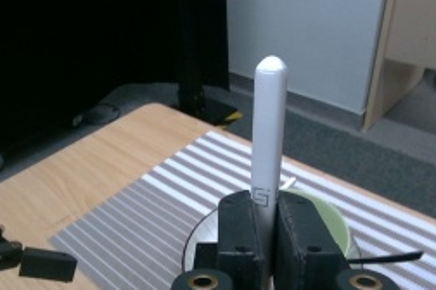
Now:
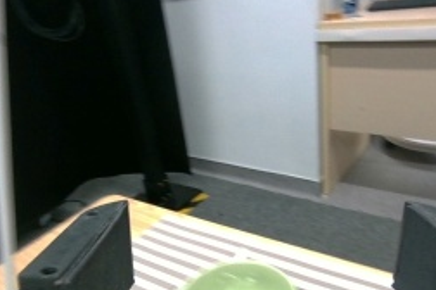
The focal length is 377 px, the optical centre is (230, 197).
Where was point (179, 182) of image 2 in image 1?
[214, 97]
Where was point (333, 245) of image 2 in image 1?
[365, 183]
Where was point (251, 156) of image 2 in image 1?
[293, 78]
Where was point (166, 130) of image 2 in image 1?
[208, 39]
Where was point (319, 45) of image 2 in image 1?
out of view
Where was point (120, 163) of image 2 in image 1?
[155, 69]
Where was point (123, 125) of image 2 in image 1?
[162, 28]
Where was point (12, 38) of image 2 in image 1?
out of view
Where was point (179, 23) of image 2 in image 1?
out of view
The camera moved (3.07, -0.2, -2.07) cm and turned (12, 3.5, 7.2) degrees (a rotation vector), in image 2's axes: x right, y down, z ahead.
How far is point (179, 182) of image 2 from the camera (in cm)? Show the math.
In image 1: (214, 97)
Lens distortion: small
Corrected for the turn = (214, 97) rotated by (-12, -3.5, -7.2) degrees = (184, 182)
Shift in x = 184 - 179 = 5 px, too small to triangulate
Estimated depth ~ 200.7 cm
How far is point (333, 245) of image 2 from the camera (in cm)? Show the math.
In image 1: (365, 183)
Lens distortion: small
Corrected for the turn = (365, 183) rotated by (-12, -3.5, -7.2) degrees = (343, 247)
Shift in x = 343 - 333 = 10 px
Pixels from centre = 343 - 230 = 113 px
Depth = (focal length * move right - pixels from centre * move ahead) / shift = (377 * 3.07 - 113 * (-2.07)) / 10 = (1157.39 - (-233.91)) / 10 = 1391.3 / 10 = 139.1 cm
